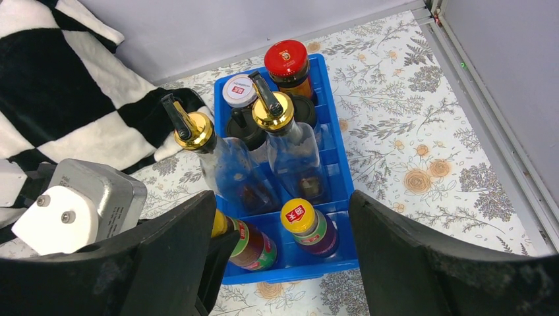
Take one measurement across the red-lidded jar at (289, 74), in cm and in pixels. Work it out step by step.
Actual size: about 5.8 cm
Edge pixels: (272, 78), (309, 70)
Size in the image = sqrt((309 - 272)^2 + (78 - 70)^2) = 38 px
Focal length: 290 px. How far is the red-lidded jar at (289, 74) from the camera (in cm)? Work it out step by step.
Distance = focal length * actual size / size in the image = 290 * 5.8 / 38 = 44.3 cm
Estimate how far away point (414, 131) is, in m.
0.480
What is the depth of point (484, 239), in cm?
39.4
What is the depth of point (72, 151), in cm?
48.8
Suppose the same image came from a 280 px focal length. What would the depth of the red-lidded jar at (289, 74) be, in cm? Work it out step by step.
Distance = focal length * actual size / size in the image = 280 * 5.8 / 38 = 42.7 cm
